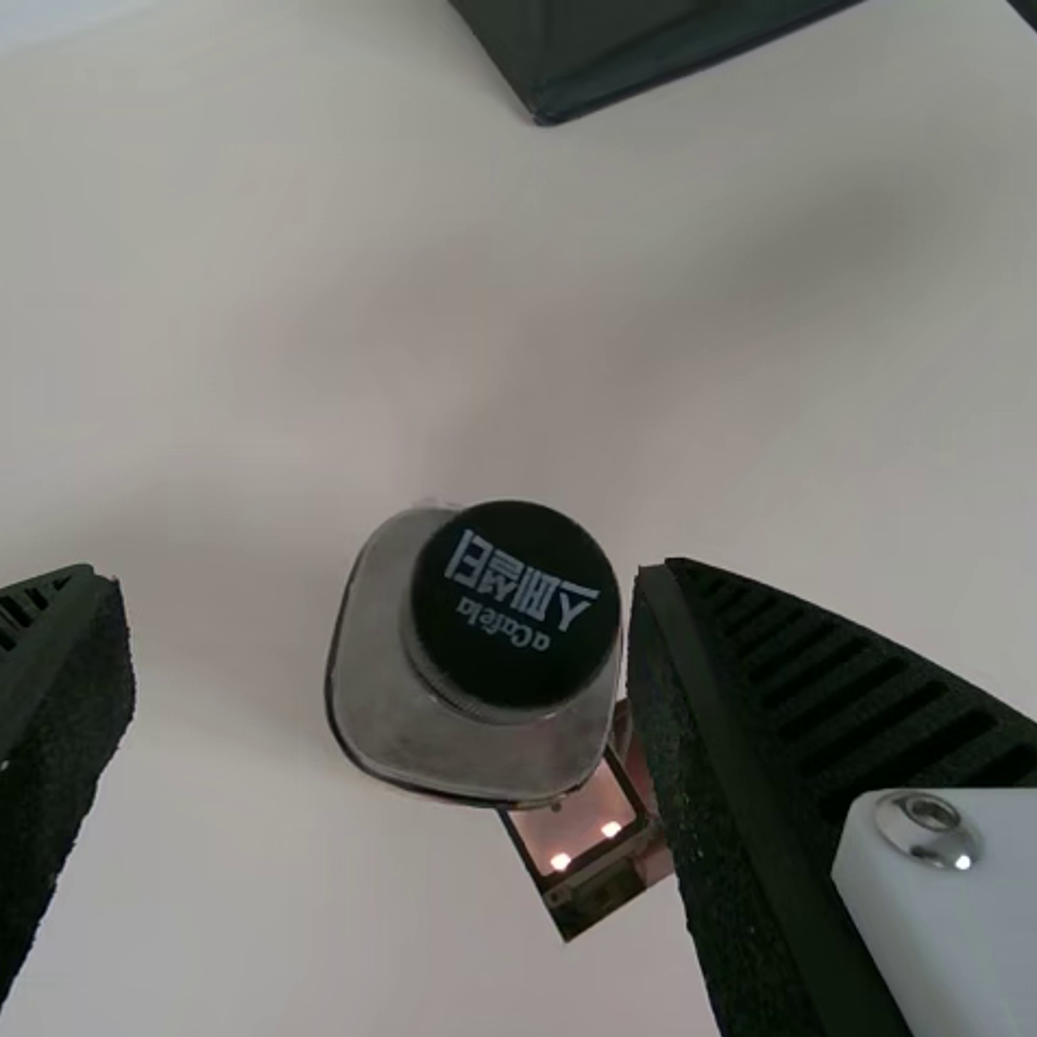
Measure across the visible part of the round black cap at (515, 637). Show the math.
Physical span ≈ 3.8 cm
Endpoints: (515, 502), (515, 717)
Apparent span = 717 - 502 = 215 px
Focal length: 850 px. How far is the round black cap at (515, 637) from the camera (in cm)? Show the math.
Depth = focal length * physical span / apparent span = 850 * 3.8 / 215 = 15.0 cm
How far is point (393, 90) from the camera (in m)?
0.392
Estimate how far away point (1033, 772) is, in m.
0.077
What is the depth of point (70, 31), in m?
0.384
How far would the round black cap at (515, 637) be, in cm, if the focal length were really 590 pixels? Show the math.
Depth = focal length * physical span / apparent span = 590 * 3.8 / 215 = 10.4 cm
